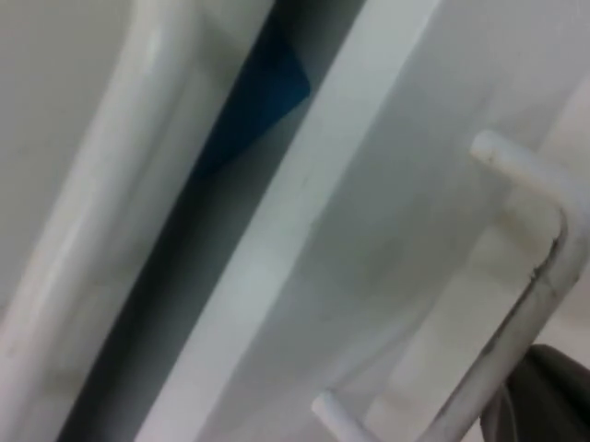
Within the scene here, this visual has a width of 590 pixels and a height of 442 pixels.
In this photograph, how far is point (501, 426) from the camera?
0.345ft

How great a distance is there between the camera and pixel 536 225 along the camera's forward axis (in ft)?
0.531

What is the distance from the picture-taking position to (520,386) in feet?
0.322

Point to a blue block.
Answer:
(268, 87)

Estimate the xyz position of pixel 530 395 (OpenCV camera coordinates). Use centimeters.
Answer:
(3.8, 2.7, 9.5)

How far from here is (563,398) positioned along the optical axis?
94 mm

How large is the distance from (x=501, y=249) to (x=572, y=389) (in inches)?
2.98

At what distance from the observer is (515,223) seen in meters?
0.165

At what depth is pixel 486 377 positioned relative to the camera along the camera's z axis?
94 millimetres

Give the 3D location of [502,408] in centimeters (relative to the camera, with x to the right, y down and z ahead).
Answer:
(3.7, 3.2, 10.3)

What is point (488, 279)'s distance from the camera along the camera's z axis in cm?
16.9

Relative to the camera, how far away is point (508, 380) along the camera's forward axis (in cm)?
10.0
